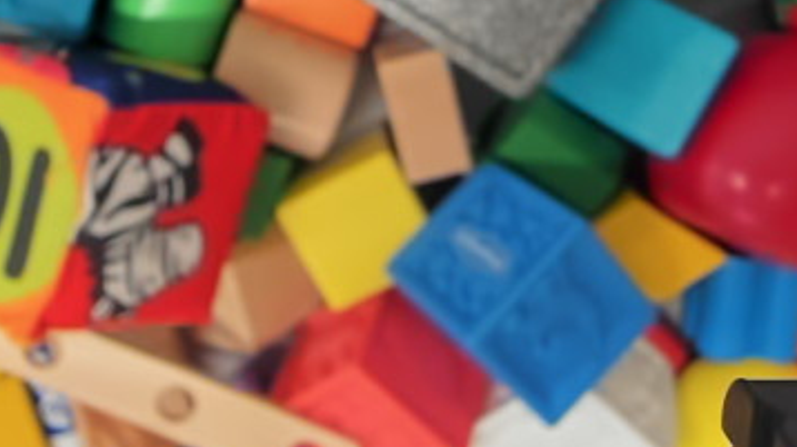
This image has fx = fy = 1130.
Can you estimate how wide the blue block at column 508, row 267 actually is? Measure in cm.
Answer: The blue block at column 508, row 267 has a width of 7.5 cm.
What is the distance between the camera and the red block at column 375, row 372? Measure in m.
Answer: The distance from the camera to the red block at column 375, row 372 is 0.379 m.
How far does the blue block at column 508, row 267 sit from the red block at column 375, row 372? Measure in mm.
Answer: The estimated distance from the blue block at column 508, row 267 to the red block at column 375, row 372 is 61 mm.
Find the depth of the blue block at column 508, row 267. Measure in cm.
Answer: The blue block at column 508, row 267 lies at roughly 35.5 cm from the camera.
